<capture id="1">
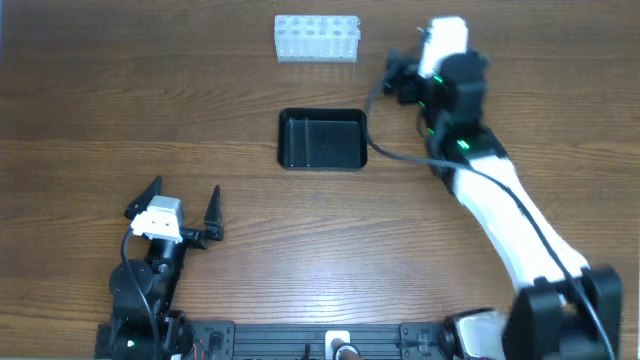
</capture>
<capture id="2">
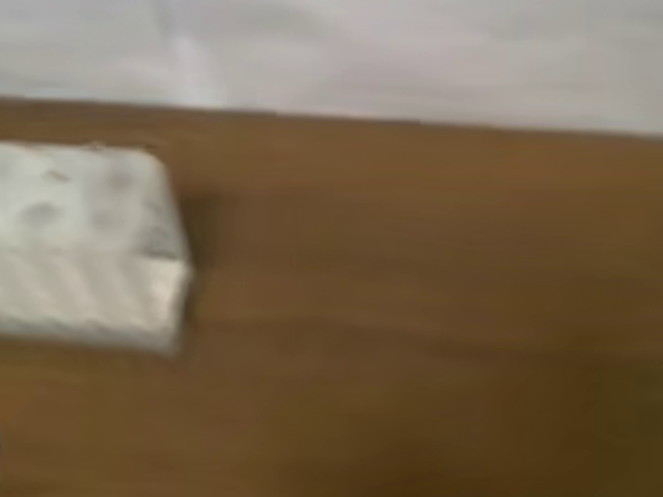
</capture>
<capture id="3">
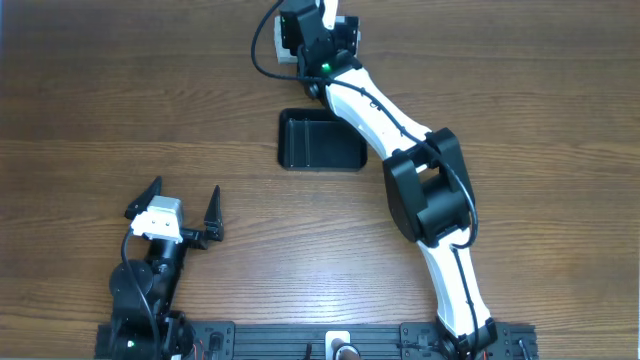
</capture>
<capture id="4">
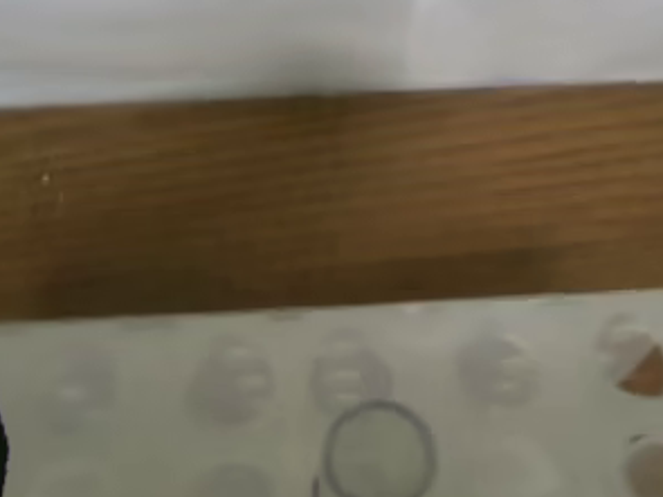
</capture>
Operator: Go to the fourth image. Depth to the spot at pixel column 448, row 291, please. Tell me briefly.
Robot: 0.262 m.
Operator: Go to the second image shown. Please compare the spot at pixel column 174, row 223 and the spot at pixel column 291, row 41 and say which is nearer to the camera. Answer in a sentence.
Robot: The spot at pixel column 174, row 223 is the nearer one.
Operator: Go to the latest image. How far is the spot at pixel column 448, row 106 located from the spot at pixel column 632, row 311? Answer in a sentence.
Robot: It comes to 0.153 m.
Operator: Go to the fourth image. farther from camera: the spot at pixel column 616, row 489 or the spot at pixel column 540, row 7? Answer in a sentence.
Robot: I think the spot at pixel column 540, row 7.
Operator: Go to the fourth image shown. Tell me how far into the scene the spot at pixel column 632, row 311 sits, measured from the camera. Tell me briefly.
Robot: Looks like 0.166 m.
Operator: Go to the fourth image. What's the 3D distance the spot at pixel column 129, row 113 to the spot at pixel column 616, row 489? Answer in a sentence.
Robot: They're about 0.230 m apart.
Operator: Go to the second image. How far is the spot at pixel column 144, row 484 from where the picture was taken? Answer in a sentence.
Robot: Its depth is about 0.341 m.
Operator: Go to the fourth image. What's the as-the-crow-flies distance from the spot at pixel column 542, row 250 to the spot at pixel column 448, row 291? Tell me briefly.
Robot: About 0.040 m.
